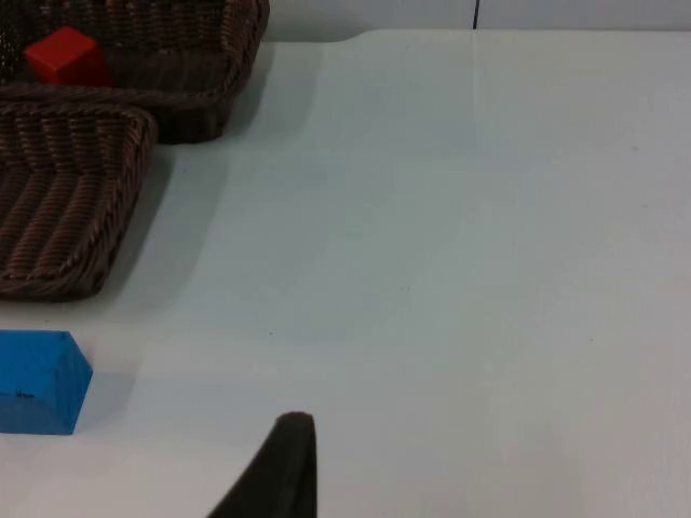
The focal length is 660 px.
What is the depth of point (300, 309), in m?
0.49
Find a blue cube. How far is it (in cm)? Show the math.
Location: (44, 367)
Edge pixels: (45, 331), (45, 434)
Span in the image = 434 − 331 = 103 px
True span ≈ 6.6 cm
Distance = focal length × true span ÷ span in the image = 660 × 6.6 ÷ 103 = 42.3 cm
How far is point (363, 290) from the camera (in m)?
0.50
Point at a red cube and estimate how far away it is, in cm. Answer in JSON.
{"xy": [68, 58], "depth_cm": 59.2}
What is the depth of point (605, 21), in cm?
71.5
